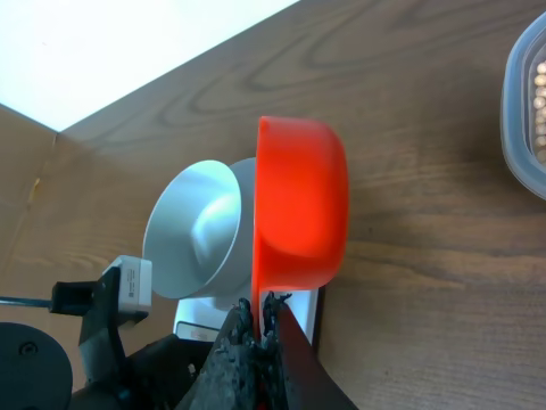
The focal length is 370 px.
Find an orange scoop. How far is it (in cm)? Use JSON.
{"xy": [302, 175], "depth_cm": 9.2}
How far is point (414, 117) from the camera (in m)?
0.30
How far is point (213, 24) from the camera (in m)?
0.53
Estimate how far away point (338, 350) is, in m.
0.27
